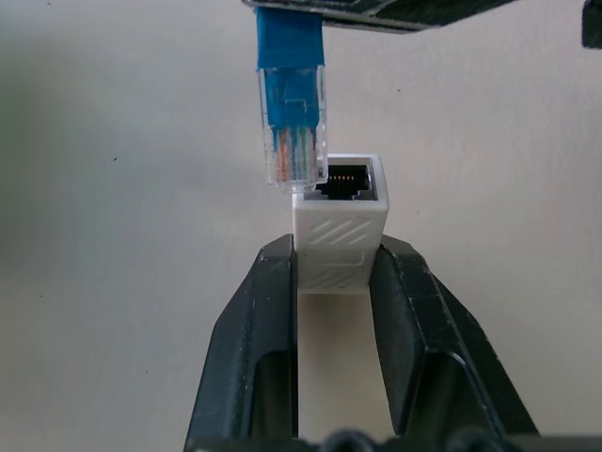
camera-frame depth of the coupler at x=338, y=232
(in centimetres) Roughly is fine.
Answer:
Around 8cm.
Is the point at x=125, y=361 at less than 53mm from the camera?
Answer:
no
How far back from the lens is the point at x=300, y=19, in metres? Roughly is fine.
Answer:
Estimated at 0.06m.
